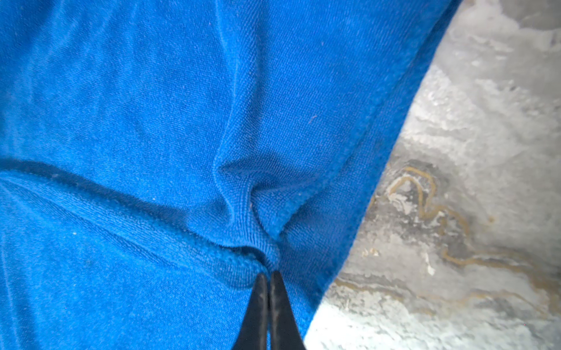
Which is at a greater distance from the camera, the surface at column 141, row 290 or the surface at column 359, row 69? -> I'd go with the surface at column 141, row 290.
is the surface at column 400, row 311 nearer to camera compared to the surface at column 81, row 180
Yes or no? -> yes
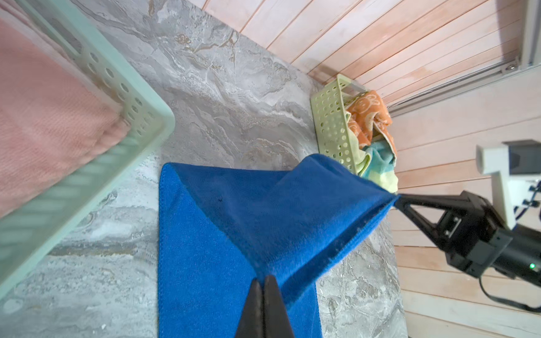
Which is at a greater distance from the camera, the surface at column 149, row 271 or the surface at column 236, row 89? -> I'd go with the surface at column 236, row 89.
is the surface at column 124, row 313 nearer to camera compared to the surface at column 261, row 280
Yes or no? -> no
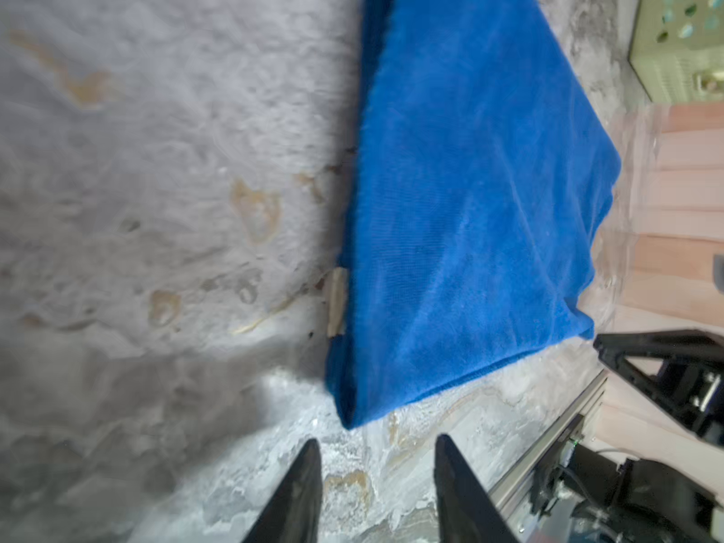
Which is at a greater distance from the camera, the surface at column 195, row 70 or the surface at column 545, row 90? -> I'd go with the surface at column 545, row 90.
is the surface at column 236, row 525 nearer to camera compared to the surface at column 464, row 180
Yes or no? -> yes
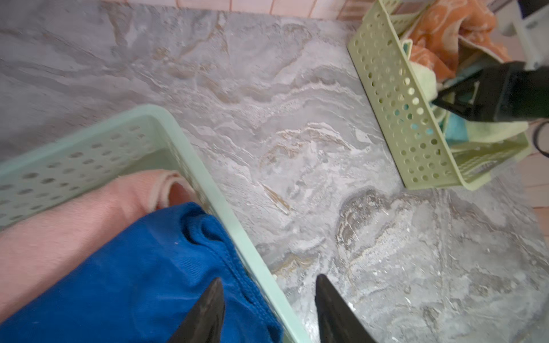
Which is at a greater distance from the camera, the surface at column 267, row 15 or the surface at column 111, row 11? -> I'd go with the surface at column 267, row 15.
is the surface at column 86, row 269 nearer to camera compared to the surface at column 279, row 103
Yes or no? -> yes
